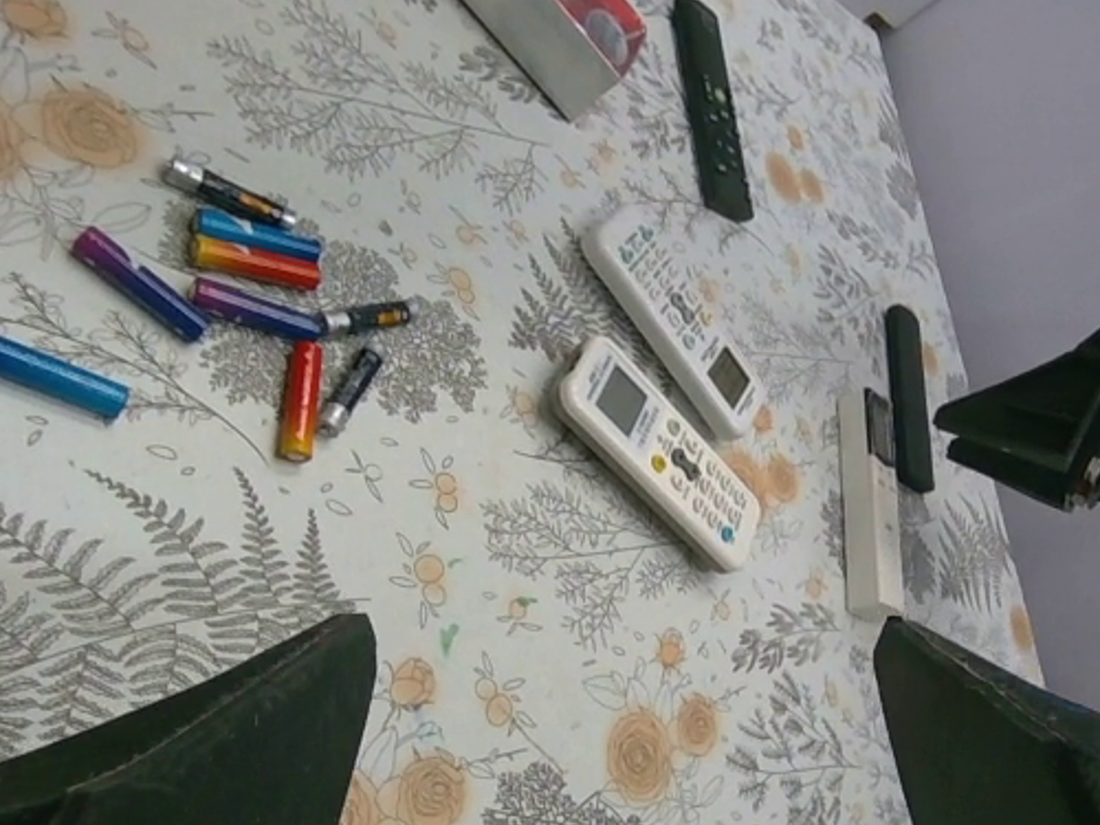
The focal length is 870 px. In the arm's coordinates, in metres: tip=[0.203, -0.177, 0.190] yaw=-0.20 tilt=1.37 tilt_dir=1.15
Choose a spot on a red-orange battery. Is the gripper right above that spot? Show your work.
Red-orange battery: pixel (306, 359)
Going straight down, the gripper lands at: (220, 746)
Offset right in the image ≈ 0.000 m
Offset up in the image ≈ 0.133 m
Image right, in the arm's axes = (cos(yaw), sin(yaw)) = (cos(-0.20), sin(-0.20)) = (0.980, -0.199)
Image up, in the arm's axes = (-sin(yaw), cos(yaw)) = (0.199, 0.980)
Move = offset right · image right + offset up · image up = 0.000 · (0.980, -0.199) + 0.133 · (0.199, 0.980) = (0.026, 0.130) m
New position = tip + move = (0.203, -0.177) + (0.026, 0.130) = (0.229, -0.047) m
Distance to move = √(0.026² + 0.130²) = 0.133 m
Lined up (within 0.02 m)? 0.133 ≥ 0.02, so no
